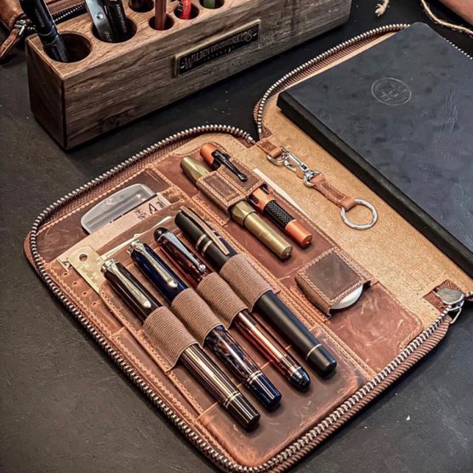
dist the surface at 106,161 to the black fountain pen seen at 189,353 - 194 mm.
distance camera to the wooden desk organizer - 1054 mm.
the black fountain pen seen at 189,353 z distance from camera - 918 mm.
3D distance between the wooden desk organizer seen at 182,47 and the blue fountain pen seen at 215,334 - 235 mm.
